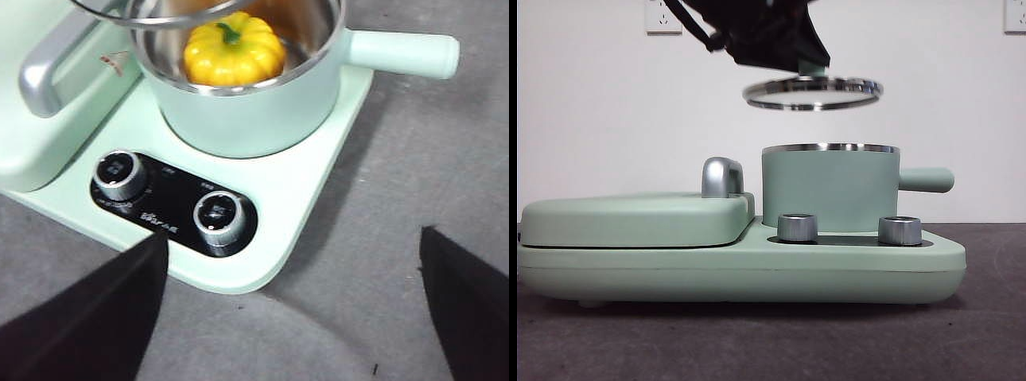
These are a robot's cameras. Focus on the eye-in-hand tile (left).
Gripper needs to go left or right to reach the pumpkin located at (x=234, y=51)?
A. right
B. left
B. left
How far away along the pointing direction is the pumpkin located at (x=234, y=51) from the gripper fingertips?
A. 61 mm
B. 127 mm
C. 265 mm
C. 265 mm
